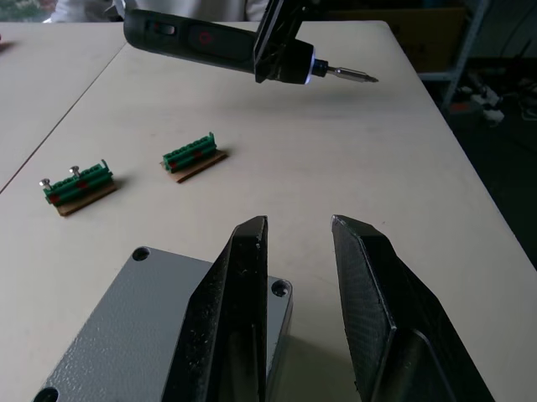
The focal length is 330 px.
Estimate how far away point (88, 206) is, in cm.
25.5
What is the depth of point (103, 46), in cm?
46.8
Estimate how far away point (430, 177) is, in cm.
26.9
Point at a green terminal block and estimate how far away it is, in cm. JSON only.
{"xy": [202, 148], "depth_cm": 28.0}
